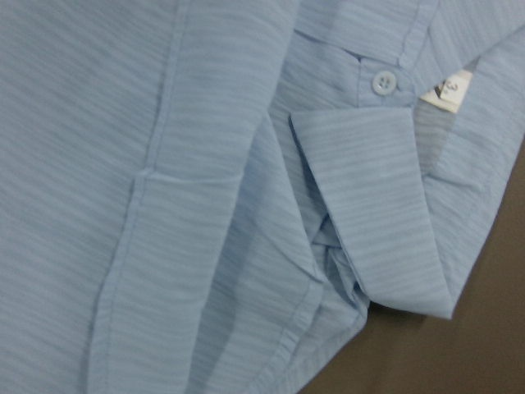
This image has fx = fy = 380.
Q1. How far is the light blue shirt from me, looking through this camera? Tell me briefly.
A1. About 17.9 cm from the camera.

